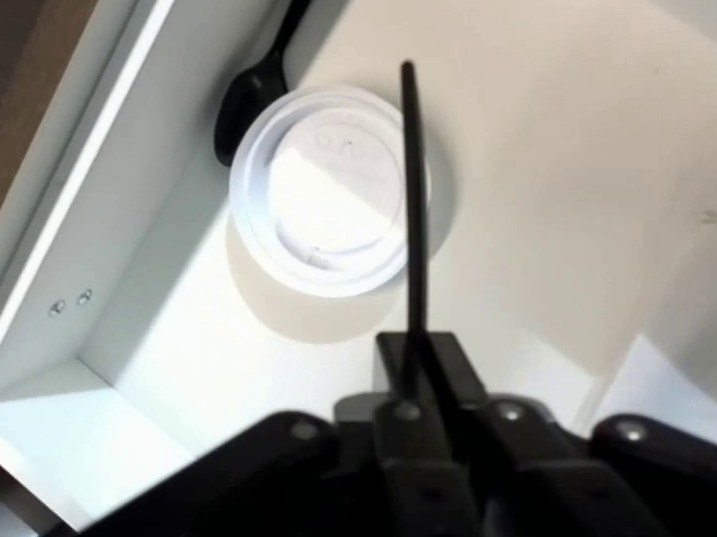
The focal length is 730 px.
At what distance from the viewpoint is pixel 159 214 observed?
365 mm

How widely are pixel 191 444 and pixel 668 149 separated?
26.3 cm

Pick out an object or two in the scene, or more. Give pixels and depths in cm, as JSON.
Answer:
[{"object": "black spoon", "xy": [255, 99], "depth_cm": 33.6}, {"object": "white round lidded container", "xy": [329, 189], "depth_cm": 33.7}]

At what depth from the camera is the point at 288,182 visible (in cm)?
34.1

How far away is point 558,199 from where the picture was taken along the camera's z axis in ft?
1.04

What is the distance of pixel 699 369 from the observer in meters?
0.30

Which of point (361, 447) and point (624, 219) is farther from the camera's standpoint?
point (624, 219)

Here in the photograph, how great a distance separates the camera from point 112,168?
0.972 feet

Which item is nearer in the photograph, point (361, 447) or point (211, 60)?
point (361, 447)

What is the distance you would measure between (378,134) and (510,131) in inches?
2.17

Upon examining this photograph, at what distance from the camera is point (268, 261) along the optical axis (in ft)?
1.11

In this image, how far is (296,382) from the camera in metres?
0.36

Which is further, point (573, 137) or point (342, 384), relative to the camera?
point (342, 384)

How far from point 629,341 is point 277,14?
0.21m

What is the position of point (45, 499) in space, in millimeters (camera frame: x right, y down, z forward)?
(-140, 103, 310)

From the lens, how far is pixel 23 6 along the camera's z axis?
120.3 cm

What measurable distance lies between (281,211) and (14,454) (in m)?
0.16

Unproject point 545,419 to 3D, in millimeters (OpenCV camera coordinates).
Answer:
(32, 27, 130)
